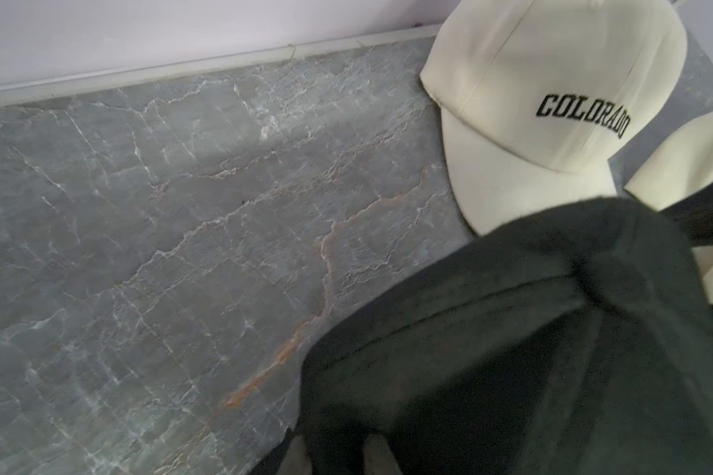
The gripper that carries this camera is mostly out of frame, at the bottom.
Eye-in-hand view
Work out where to send the fingers, relative to themselves, to reach the cap at <551, 71>. (in cm)
Answer: Right by 15.3 cm, up by 10.3 cm and forward by 19.4 cm.
